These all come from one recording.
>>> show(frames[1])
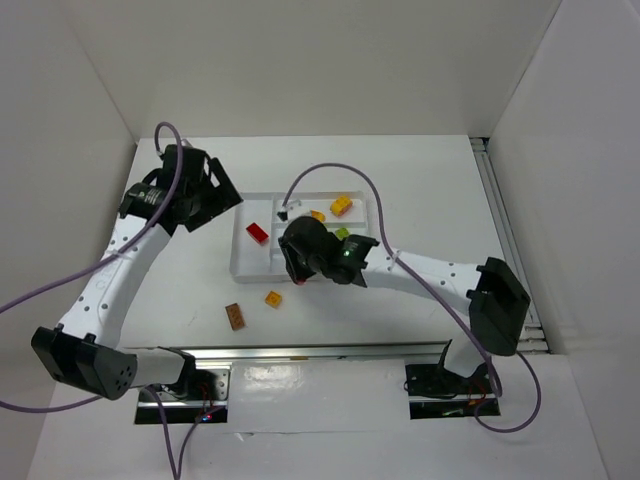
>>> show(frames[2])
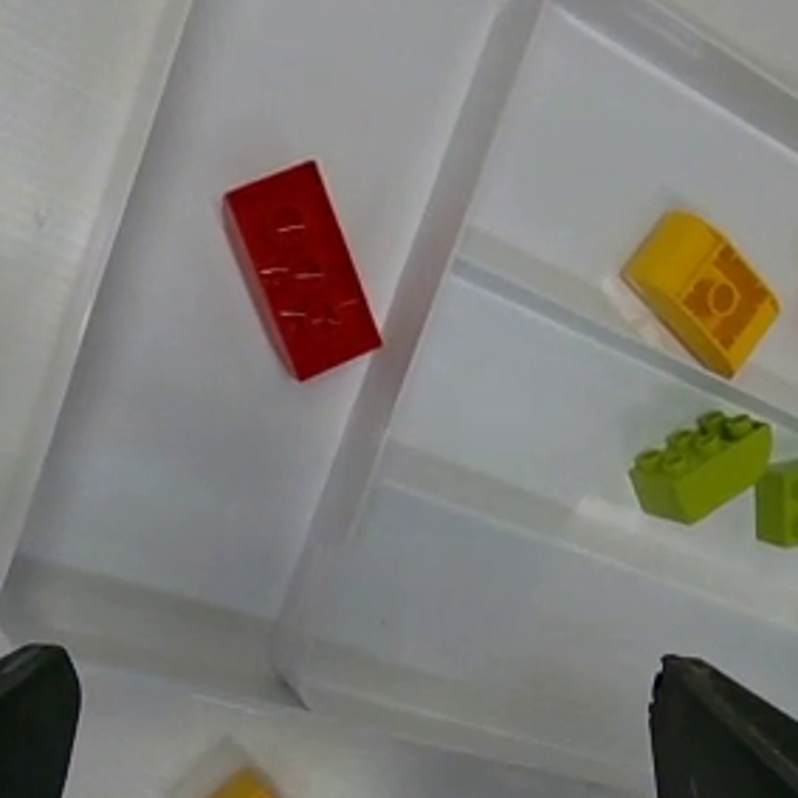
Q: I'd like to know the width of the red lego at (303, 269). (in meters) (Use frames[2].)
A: 0.036
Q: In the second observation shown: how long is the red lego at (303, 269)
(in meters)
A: 0.064
